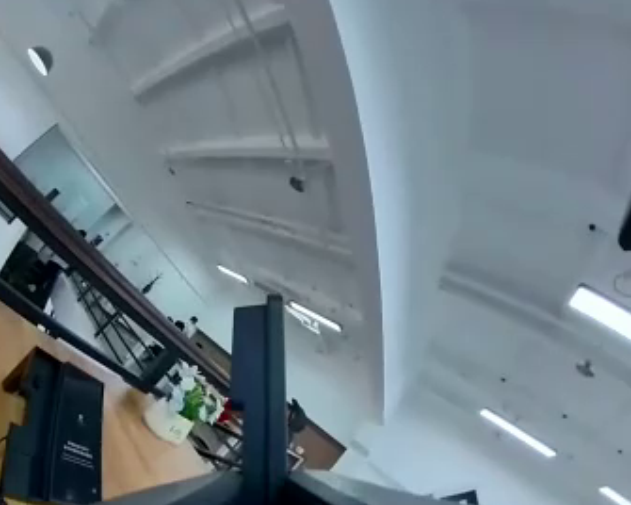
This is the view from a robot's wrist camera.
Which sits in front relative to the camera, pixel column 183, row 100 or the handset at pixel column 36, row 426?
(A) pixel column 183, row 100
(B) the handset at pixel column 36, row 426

B

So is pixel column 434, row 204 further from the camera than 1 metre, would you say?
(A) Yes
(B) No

A

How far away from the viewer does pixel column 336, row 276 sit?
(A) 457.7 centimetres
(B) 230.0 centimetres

A

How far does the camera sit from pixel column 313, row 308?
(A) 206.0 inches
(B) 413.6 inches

A

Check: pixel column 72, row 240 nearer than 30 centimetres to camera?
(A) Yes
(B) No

B

